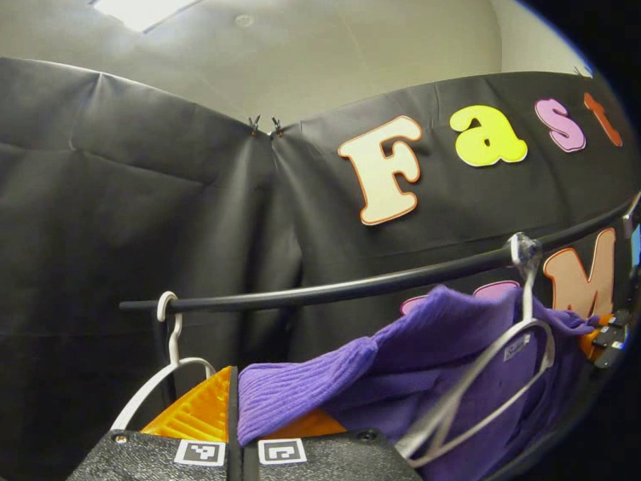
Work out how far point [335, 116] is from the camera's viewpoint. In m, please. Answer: about 0.892 meters
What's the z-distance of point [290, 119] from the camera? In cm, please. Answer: about 106.6 centimeters
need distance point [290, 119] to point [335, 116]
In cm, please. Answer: about 26.6 centimeters
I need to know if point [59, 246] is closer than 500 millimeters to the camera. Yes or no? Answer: yes
